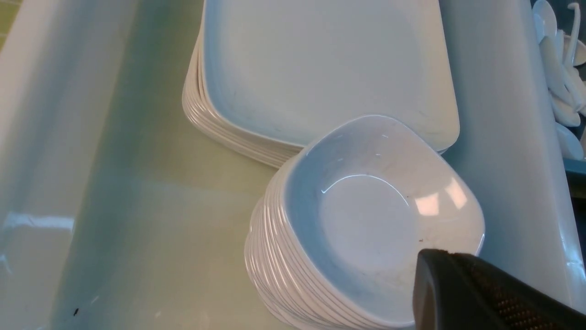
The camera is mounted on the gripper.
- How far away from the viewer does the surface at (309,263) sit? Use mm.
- 238 mm.
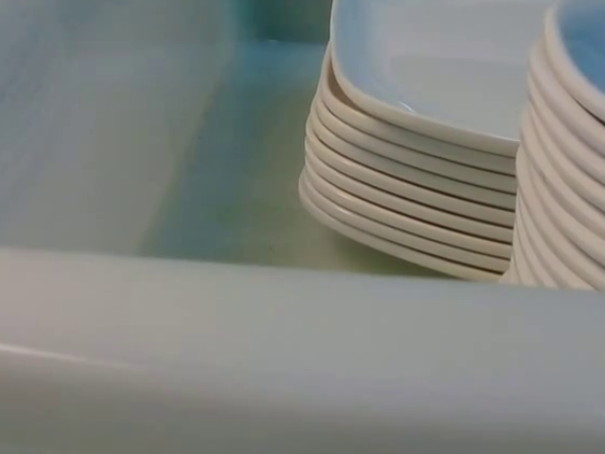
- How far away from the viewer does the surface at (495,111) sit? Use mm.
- 436 mm.
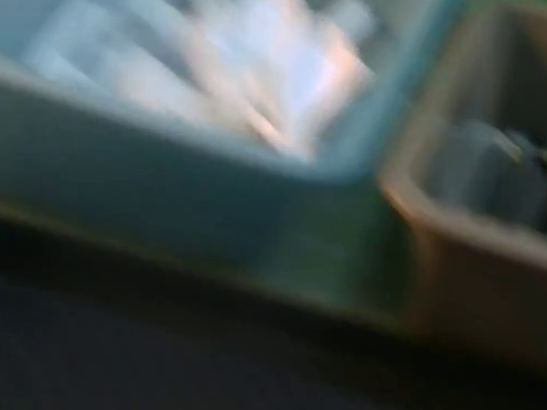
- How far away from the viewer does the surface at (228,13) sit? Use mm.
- 557 mm.
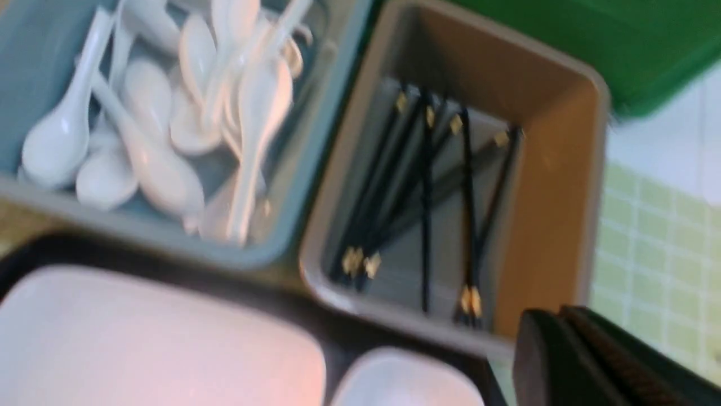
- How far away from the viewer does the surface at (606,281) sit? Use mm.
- 503 mm.
